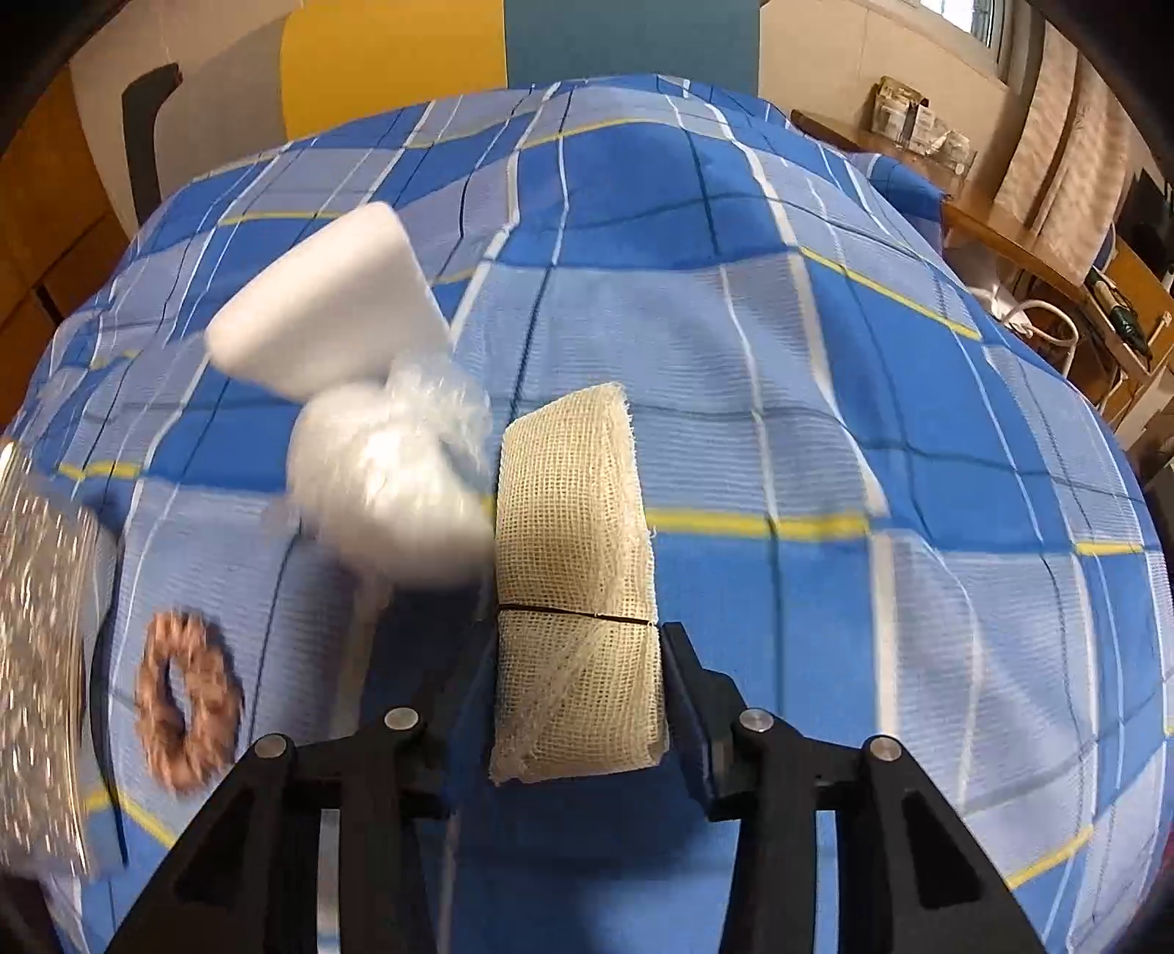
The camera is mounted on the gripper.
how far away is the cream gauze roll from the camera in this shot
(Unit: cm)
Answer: Estimated at 11.3 centimetres.
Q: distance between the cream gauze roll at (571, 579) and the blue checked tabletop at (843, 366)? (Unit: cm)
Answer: Just about 16.3 centimetres.
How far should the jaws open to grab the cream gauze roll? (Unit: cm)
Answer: About 4.2 centimetres, judging by the image.
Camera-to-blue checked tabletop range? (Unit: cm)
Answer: It's roughly 17.5 centimetres from the lens.
